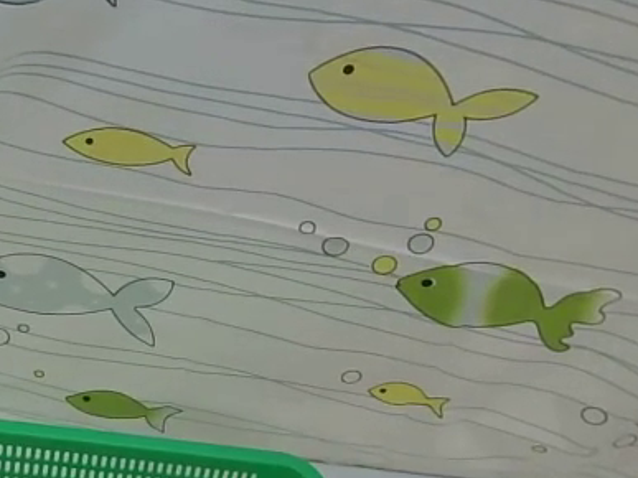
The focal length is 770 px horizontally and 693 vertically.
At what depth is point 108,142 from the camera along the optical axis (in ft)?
1.73

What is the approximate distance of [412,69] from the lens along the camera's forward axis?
552 millimetres

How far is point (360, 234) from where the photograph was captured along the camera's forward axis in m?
0.62

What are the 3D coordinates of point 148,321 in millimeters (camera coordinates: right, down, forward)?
(-137, 74, 622)

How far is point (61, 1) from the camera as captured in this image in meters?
0.47

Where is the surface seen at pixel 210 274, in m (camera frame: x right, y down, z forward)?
(-0.084, 0.030, 0.609)

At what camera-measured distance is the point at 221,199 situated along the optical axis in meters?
0.58

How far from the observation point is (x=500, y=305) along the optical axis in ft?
2.20

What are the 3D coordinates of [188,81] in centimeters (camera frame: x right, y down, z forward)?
(-8.5, -11.5, 51.8)

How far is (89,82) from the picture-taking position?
50.2 cm

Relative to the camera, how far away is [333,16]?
0.52 m

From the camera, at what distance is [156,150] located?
0.54m
